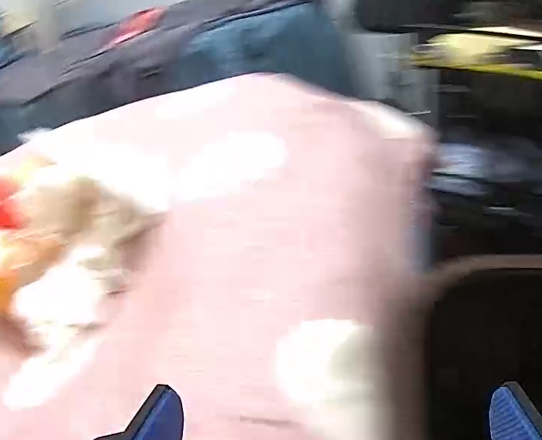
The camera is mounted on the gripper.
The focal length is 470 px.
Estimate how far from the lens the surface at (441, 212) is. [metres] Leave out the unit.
0.751

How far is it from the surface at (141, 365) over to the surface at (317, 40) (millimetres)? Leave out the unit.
1075

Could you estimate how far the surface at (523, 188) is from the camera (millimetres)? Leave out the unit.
659

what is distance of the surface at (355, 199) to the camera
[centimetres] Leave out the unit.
30.4

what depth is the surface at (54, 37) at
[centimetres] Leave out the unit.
254.9

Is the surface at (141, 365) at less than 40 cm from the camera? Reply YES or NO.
YES.

